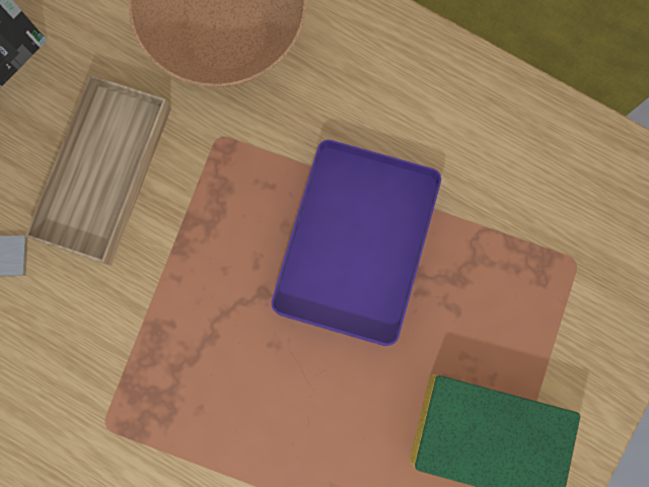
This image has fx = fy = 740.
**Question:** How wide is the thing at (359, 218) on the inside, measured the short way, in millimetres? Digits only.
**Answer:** 90

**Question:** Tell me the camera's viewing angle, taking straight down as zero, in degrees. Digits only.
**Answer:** 9

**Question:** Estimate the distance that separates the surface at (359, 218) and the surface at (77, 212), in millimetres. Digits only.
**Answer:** 208

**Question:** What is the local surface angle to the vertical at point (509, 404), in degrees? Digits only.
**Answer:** 90

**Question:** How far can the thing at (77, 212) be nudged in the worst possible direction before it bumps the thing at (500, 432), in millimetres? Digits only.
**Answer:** 244

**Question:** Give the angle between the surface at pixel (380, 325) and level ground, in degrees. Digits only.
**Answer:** 0

